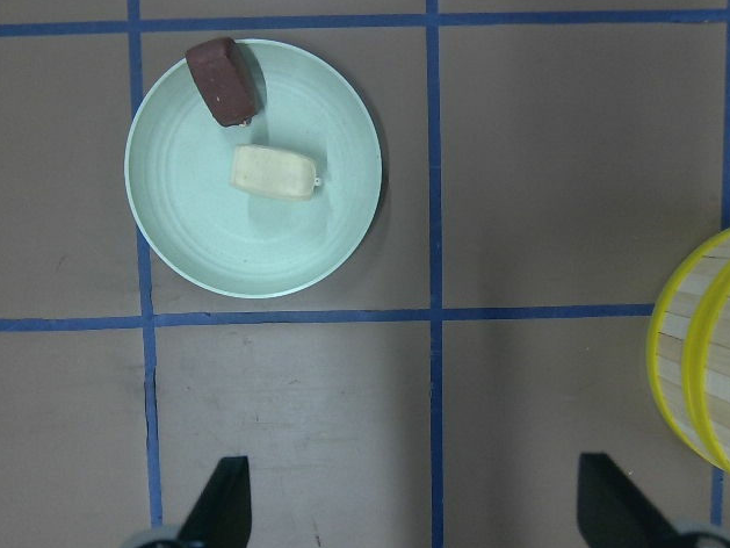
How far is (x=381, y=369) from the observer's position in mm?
454

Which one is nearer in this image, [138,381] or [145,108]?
[145,108]

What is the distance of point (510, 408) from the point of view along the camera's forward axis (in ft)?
1.492

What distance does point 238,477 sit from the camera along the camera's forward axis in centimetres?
13.4

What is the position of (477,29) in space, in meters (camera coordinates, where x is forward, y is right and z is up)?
(0.434, 0.091, 0.197)

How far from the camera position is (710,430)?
1.250 feet

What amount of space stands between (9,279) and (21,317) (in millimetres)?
33

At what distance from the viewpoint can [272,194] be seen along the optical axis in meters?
0.402

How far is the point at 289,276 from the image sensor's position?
437mm

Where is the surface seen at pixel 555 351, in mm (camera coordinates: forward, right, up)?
(451, 160, -65)

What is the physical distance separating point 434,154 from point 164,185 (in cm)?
22.2

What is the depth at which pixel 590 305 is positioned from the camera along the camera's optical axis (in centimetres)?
44.8

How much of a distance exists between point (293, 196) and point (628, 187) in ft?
0.897

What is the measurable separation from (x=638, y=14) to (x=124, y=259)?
46.6 cm

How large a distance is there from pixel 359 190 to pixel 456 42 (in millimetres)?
144

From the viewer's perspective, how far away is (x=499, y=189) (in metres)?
0.443

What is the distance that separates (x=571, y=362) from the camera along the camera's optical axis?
1.482 ft

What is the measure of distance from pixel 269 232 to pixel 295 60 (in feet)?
0.447

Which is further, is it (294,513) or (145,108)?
(294,513)

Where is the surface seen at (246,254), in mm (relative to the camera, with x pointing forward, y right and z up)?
(444, -98, 16)
